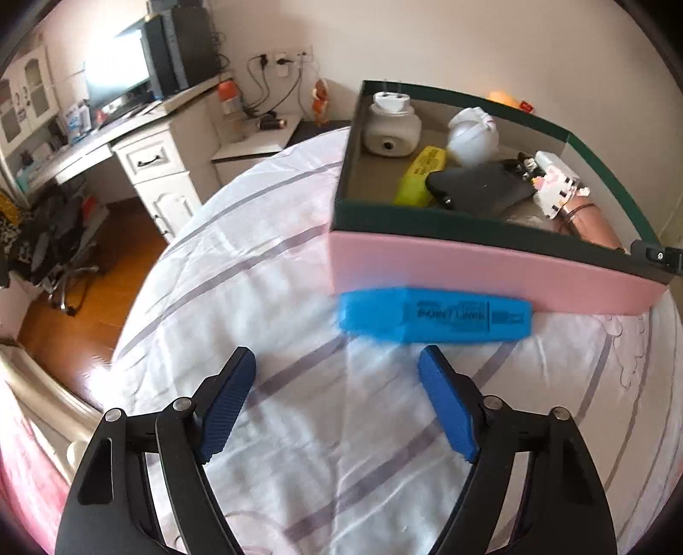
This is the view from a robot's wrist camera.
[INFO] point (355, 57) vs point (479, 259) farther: point (355, 57)
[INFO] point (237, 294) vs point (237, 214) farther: point (237, 214)
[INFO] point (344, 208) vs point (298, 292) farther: point (298, 292)
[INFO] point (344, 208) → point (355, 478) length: 10 cm
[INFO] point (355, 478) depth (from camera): 8 cm
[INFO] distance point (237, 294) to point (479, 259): 12 cm
